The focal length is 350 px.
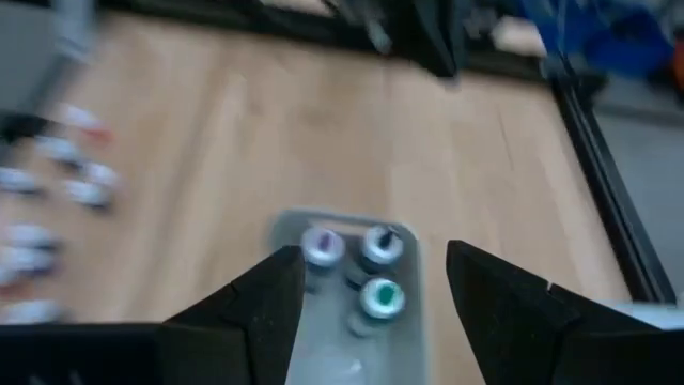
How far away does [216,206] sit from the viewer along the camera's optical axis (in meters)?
0.386

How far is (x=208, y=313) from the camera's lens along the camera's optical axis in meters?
0.063

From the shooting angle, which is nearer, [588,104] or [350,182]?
[350,182]

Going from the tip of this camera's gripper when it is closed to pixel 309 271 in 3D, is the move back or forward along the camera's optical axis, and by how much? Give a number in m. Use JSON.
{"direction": "forward", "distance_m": 0.190}

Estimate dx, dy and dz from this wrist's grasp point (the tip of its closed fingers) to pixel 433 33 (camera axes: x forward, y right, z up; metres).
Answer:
(0.178, 0.064, 0.152)

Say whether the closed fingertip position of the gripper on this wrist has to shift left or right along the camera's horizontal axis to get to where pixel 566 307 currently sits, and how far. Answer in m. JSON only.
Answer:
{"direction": "right", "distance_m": 0.031}

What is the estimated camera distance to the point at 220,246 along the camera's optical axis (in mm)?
364

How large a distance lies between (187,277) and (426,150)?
1.106ft

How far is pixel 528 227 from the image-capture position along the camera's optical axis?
0.445 m

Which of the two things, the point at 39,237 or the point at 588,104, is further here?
the point at 588,104

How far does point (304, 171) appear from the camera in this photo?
43.0cm

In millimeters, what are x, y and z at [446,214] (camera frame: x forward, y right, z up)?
(434, 128, -24)

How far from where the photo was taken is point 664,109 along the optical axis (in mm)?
1873

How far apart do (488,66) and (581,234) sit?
30.5cm

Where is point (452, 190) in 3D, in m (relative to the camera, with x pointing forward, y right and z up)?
(0.455, 0.142, 0.005)

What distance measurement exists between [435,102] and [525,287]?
504mm

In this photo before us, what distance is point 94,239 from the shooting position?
346mm

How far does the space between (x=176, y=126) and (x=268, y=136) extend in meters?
0.113

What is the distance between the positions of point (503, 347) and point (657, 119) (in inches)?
94.86

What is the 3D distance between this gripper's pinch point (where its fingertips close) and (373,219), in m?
0.304

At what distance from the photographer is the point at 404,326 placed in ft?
1.026

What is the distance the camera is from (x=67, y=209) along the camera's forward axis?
1.168 feet

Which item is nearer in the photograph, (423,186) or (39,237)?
(39,237)

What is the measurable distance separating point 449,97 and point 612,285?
1.096ft

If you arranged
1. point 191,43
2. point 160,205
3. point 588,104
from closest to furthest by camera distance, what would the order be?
1. point 160,205
2. point 191,43
3. point 588,104

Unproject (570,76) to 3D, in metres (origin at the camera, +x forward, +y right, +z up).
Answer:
(0.588, 0.385, 0.202)

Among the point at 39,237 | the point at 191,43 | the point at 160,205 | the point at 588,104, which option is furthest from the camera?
the point at 588,104
